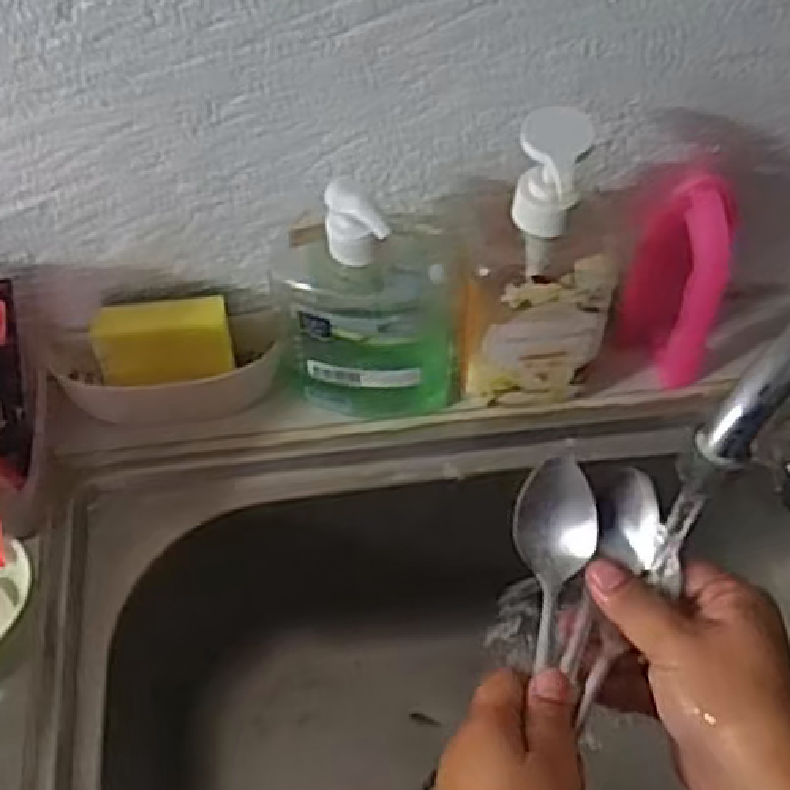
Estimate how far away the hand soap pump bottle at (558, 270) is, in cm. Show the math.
Opposite edges: (585, 111), (516, 406)
True span ≈ 16.0 cm
Apparent span = √((585 − 516)² + (406 − 111)²) = 303 px
Focal length ≈ 1020 px
Depth = focal length × true span / apparent span = 1020 × 16.0 / 303 = 53.9 cm
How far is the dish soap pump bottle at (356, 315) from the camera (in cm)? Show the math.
Opposite edges: (353, 183), (353, 417)
True span ≈ 12.7 cm
Apparent span = 417 − 183 = 234 px
Depth = focal length × true span / apparent span = 1020 × 12.7 / 234 = 55.4 cm
